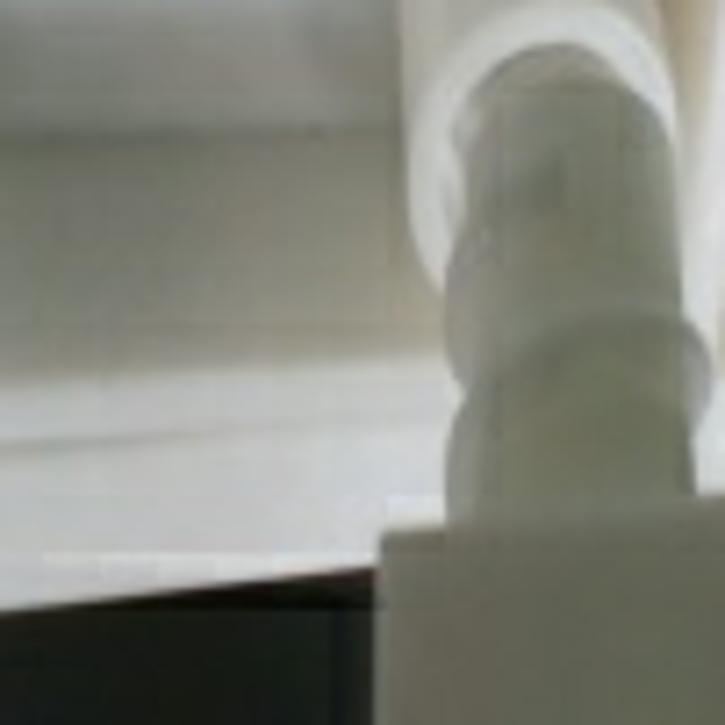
The scene depth at pixel 89,111 is 6.4 in.
Pixel 233,218 is at a depth of 6.3 in.
As for pixel 355,168 and pixel 25,642, the farther away is pixel 25,642.
